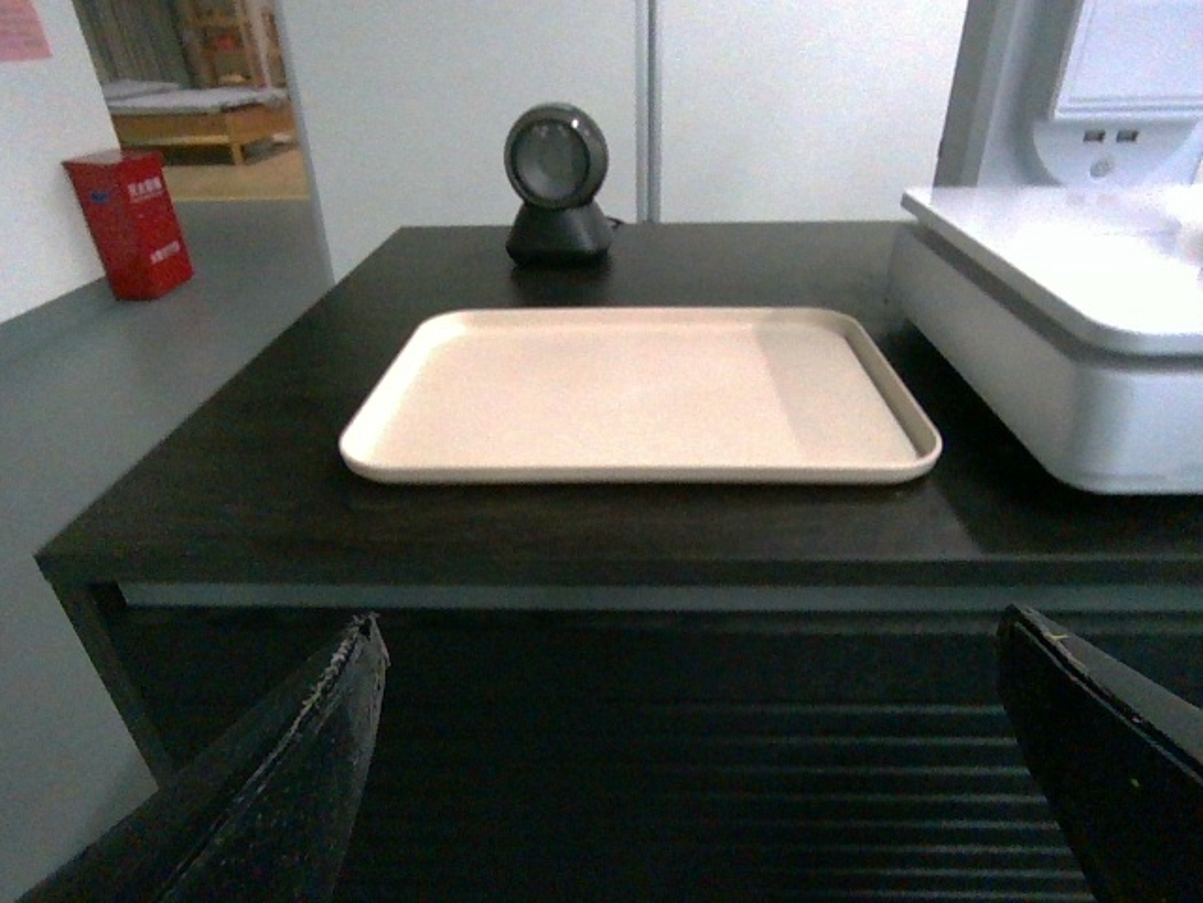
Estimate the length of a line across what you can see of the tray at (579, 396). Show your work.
Physical span ≈ 30.7 cm
Edge pixels: (369, 396), (910, 396)
Span in the image = 910 − 369 = 541 px
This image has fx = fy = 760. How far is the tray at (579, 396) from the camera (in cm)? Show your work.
Distance = focal length × physical span ÷ span in the image = 760 × 30.7 ÷ 541 = 43.1 cm
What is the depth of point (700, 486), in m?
0.372
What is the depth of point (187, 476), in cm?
38.7
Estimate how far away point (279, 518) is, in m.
0.354
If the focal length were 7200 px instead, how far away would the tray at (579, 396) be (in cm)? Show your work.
Distance = focal length × physical span ÷ span in the image = 7200 × 30.7 ÷ 541 = 408.6 cm
